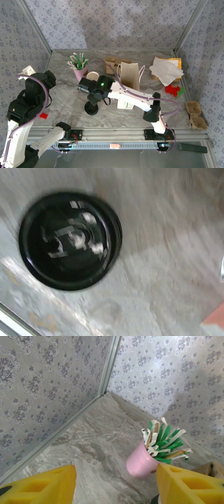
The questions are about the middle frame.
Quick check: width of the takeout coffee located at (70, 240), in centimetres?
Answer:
Around 8.9 cm, I'd say.
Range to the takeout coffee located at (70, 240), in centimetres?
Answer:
Its depth is about 24.0 cm.
